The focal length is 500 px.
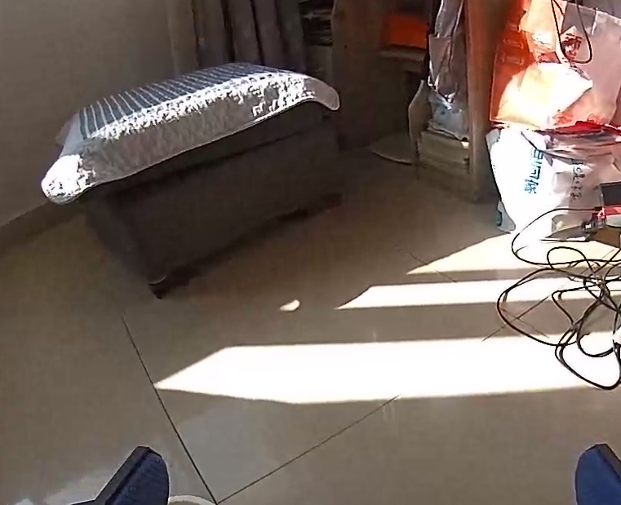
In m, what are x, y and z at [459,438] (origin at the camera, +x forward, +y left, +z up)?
(0.639, -0.203, -0.255)

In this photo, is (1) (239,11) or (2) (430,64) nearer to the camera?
(2) (430,64)

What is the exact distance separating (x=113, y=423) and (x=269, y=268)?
48.4cm

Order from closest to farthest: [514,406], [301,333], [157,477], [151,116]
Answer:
1. [157,477]
2. [514,406]
3. [301,333]
4. [151,116]

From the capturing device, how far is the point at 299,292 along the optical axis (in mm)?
1008

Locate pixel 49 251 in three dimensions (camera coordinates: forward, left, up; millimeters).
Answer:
(1449, 831, 24)

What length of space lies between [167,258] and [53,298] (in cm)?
39.6

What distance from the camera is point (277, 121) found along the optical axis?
1.085 metres

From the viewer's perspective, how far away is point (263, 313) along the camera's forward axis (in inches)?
38.31

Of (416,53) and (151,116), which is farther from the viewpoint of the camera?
(416,53)

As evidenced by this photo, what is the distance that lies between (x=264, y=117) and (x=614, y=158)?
0.745 metres

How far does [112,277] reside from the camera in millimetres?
1214

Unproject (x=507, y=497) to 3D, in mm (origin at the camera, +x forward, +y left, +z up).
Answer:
(542, -244, -305)

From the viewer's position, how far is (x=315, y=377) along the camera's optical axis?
0.798 m

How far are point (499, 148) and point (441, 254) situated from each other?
28.7cm

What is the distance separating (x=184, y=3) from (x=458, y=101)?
0.889 m

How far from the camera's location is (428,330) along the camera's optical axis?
0.846m

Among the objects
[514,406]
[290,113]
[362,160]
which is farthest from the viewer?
[362,160]

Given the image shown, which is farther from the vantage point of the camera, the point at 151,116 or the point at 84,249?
the point at 84,249

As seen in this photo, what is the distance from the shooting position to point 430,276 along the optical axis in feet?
3.225

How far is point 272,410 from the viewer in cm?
74.9

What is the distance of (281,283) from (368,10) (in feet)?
3.303

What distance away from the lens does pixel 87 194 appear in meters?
0.949
